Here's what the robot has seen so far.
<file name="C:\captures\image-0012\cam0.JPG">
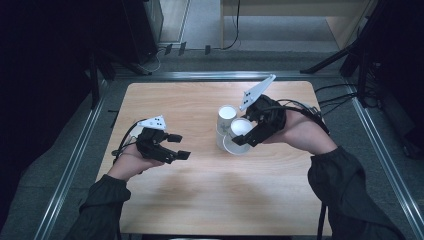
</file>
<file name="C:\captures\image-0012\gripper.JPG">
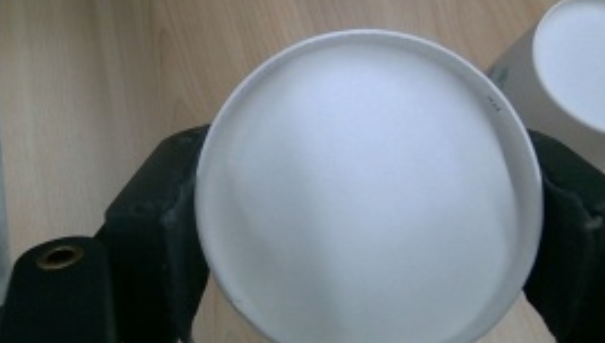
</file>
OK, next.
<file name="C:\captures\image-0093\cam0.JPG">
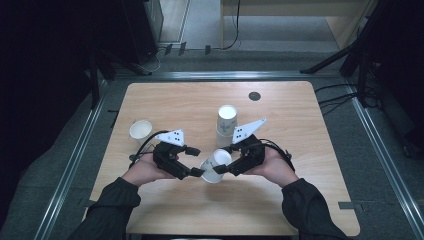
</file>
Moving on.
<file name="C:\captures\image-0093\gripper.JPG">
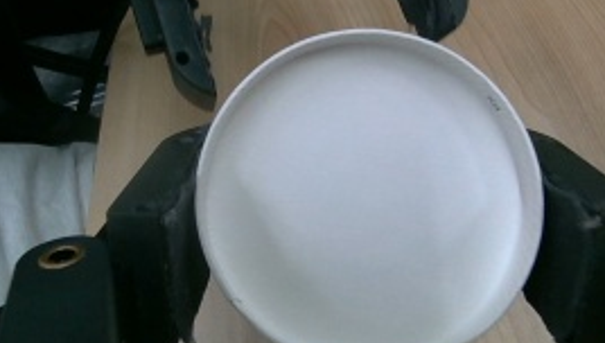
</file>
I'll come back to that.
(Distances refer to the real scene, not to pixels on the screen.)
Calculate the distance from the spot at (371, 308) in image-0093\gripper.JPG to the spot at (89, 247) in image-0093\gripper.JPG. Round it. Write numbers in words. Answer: Four centimetres.
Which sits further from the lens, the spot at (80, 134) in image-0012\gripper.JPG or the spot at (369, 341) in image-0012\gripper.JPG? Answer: The spot at (80, 134) in image-0012\gripper.JPG.
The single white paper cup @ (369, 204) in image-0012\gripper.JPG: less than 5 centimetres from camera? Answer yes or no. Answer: No.
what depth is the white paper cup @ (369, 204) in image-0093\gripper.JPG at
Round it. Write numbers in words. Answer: Eight centimetres.
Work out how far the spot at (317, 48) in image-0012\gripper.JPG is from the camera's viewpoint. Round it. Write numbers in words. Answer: Eight centimetres.
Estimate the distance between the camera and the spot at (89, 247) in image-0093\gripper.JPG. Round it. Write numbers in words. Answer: Seven centimetres.
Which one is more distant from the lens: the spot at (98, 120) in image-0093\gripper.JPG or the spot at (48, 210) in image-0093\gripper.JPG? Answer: The spot at (98, 120) in image-0093\gripper.JPG.
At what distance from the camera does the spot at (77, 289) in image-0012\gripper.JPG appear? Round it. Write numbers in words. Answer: Six centimetres.
